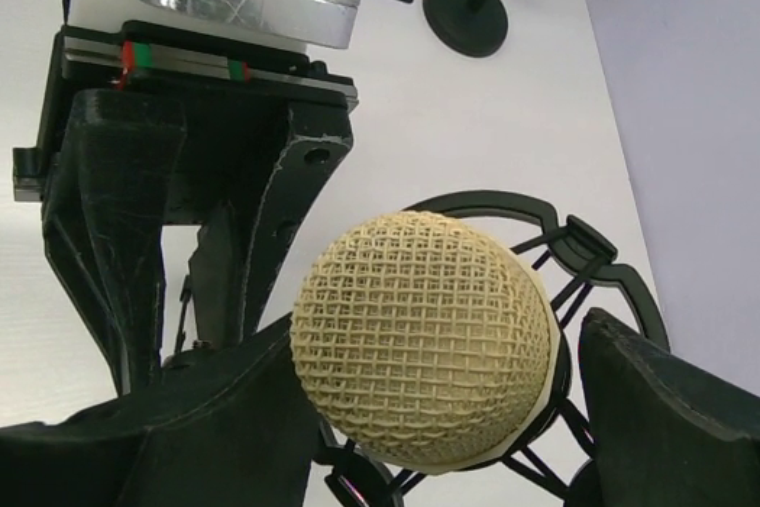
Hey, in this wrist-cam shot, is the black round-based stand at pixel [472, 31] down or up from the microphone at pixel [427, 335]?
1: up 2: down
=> 1
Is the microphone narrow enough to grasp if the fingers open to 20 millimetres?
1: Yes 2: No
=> 2
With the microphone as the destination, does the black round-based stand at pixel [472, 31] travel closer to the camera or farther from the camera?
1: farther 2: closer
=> 2
